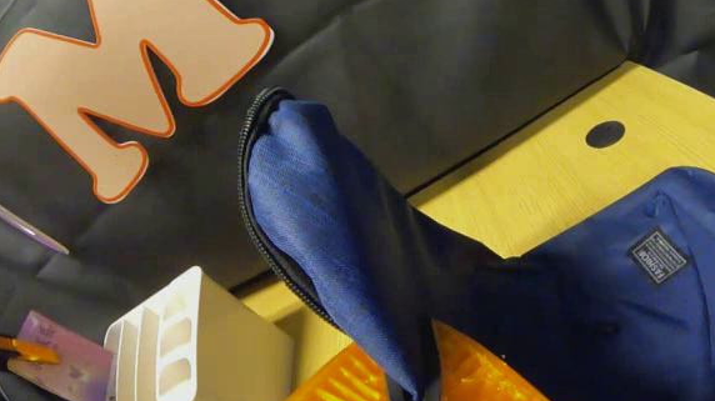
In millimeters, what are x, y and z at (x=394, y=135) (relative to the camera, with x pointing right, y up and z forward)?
(50, 100, 537)

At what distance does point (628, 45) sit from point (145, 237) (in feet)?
2.819

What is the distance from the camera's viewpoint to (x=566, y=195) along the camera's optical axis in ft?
1.397

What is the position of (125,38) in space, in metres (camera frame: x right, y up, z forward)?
(-0.300, 0.213, 0.401)

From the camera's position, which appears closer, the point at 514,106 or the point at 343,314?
the point at 343,314

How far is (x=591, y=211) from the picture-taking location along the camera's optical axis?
38.2cm

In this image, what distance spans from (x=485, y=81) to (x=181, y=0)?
41.3 cm

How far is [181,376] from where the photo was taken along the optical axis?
41.4 centimetres

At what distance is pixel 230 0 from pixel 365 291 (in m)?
0.431

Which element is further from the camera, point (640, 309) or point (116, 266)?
point (116, 266)

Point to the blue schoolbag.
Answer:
(704, 319)

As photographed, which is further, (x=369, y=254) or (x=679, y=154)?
(x=679, y=154)

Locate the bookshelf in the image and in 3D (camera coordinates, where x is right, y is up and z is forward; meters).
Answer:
(198, 359), at (-0.176, -0.196, 0.379)

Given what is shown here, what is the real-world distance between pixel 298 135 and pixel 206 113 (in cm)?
41.2

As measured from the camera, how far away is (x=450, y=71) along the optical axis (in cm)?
48.4

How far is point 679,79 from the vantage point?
1.538 feet

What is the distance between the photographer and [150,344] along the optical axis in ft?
1.713

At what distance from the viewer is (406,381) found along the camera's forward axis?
0.098 metres

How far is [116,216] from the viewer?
568 mm
